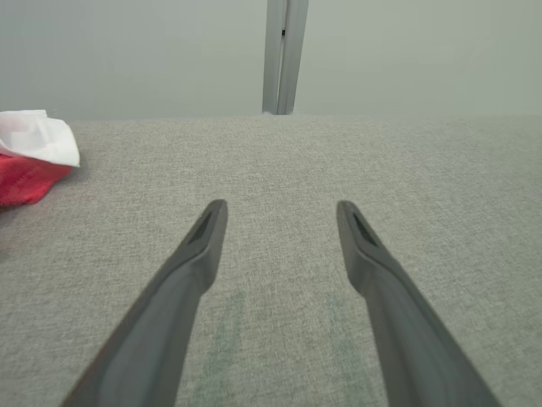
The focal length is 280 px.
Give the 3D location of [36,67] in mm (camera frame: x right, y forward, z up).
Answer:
(-424, 475, 245)

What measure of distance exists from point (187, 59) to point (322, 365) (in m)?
0.56

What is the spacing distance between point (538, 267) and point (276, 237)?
16.4 cm

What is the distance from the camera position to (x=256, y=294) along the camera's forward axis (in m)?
0.14

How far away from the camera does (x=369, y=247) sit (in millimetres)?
81

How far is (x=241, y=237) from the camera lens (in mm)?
164

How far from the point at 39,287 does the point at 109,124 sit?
0.19 metres

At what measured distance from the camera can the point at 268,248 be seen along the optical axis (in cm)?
16.0

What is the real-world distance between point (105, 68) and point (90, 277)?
51.3 centimetres

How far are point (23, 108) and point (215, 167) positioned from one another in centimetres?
55.0

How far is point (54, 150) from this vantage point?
179 millimetres

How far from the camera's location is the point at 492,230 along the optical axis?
185 millimetres

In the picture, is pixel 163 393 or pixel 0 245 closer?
pixel 163 393

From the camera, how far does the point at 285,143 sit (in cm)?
25.8

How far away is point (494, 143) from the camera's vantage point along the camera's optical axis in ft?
0.98

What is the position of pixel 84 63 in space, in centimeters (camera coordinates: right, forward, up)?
(-34.1, 48.8, 25.7)

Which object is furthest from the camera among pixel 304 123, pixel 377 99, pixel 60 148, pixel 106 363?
pixel 377 99

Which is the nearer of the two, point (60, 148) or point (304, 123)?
point (60, 148)

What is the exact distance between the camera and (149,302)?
66 mm

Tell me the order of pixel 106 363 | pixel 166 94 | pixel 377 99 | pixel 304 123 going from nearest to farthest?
pixel 106 363
pixel 304 123
pixel 166 94
pixel 377 99

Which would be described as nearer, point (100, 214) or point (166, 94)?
point (100, 214)

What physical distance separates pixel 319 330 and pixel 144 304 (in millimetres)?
88

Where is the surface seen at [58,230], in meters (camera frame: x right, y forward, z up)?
(-0.123, 0.158, -0.016)
